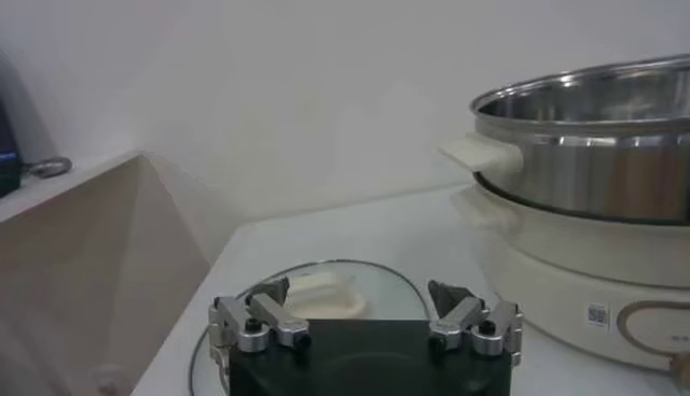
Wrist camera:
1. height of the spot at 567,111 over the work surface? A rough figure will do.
Its height is 18 cm.
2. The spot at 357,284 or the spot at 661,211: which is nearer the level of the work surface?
It's the spot at 357,284.
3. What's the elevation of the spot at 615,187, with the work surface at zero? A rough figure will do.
It's 18 cm up.
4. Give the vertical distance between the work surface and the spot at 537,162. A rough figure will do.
It's 19 cm up.
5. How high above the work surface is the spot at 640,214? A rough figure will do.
Its height is 17 cm.
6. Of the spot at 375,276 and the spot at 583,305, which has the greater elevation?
The spot at 583,305 is higher.
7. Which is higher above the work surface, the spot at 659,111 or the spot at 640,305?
The spot at 659,111 is higher.
